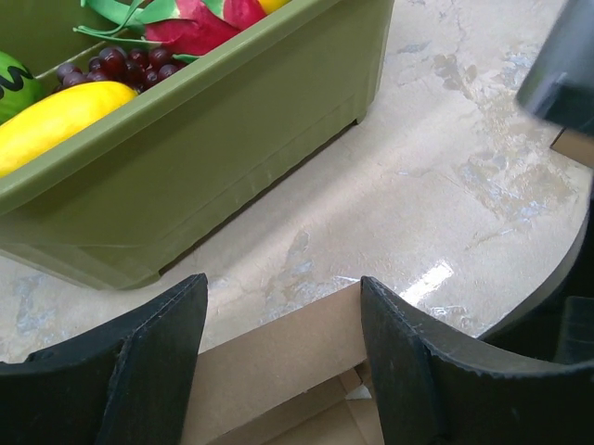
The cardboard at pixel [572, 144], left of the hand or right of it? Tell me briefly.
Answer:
Right, as far as I can tell.
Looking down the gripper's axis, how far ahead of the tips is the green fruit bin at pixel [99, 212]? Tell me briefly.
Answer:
5.9 centimeters forward.
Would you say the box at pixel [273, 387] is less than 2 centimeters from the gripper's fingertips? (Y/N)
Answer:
N
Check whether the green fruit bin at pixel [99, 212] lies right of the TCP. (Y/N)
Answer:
N
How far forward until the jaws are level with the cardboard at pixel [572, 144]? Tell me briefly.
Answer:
18.4 centimeters from the fingertips.
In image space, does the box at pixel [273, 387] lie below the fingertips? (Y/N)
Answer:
Y.
